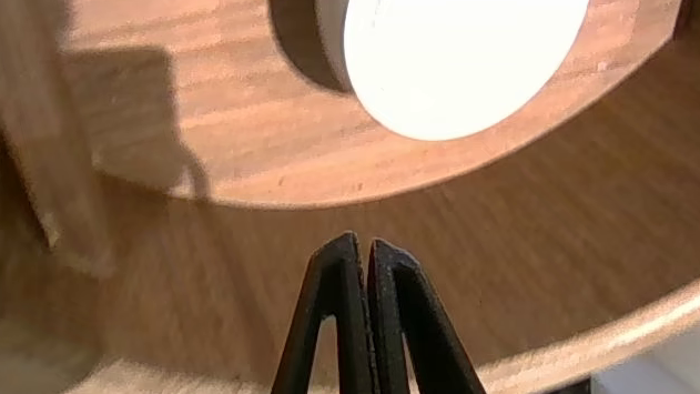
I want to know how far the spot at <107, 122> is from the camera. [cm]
About 25.8 centimetres.
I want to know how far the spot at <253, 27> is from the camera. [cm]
About 25.9 centimetres.
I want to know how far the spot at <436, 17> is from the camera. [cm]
About 21.6 centimetres.
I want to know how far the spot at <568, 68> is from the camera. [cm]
About 31.7 centimetres.
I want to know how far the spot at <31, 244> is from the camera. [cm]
About 19.6 centimetres.
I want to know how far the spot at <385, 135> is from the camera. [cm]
About 30.4 centimetres.
